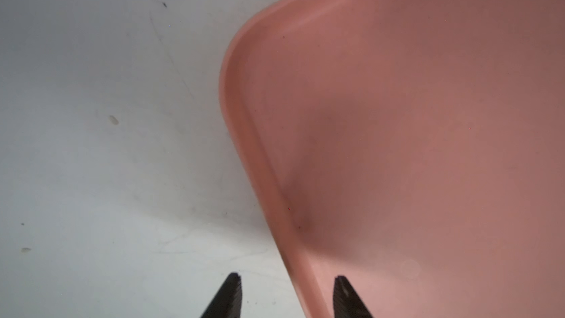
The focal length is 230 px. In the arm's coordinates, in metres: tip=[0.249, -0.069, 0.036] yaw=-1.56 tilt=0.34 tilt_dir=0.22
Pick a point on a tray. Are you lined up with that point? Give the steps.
Tray: pixel (417, 87)
Spot straight below the gripper: (292, 255)
Error right in the image: about 0.057 m
Error up in the image: about 0.076 m
Image right, in the arm's axes = (cos(yaw), sin(yaw)) = (cos(-1.56), sin(-1.56)) = (0.011, -1.000)
Image up, in the arm's axes = (-sin(yaw), cos(yaw)) = (1.000, 0.011)
Move = error right * image right + error up * image up = 0.057 * (0.011, -1.000) + 0.076 * (1.000, 0.011) = (0.077, -0.056) m
Target = tip + move = (0.249, -0.069) + (0.077, -0.056) = (0.326, -0.125) m
Length of the move = sqrt(0.077^2 + (-0.056)^2) = 0.095 m
Lined up (within 0.02 m)? 0.095 >= 0.02, so no
